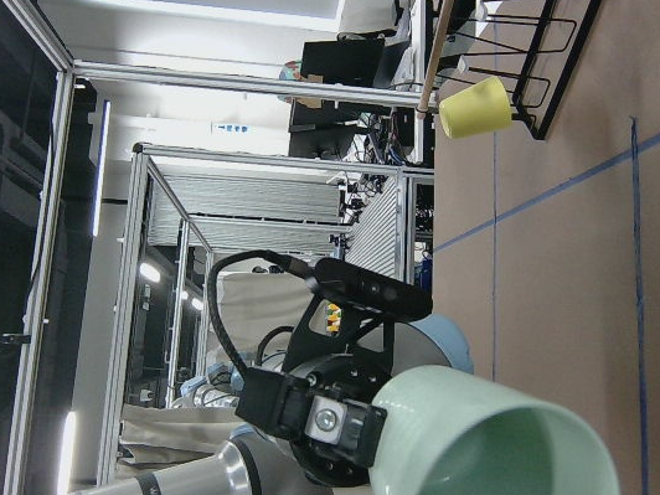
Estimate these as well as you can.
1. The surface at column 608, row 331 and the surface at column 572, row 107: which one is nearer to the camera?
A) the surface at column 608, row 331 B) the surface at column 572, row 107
A
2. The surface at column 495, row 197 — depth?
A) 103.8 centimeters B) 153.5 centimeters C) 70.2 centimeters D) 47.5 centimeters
A
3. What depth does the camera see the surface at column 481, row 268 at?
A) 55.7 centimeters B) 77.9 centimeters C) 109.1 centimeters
C
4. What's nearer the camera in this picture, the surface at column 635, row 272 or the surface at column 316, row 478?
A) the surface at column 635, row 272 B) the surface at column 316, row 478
B
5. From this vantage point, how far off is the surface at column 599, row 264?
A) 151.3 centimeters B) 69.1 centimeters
B
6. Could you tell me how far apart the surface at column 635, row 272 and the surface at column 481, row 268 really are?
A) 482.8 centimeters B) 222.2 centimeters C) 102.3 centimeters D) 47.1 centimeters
D
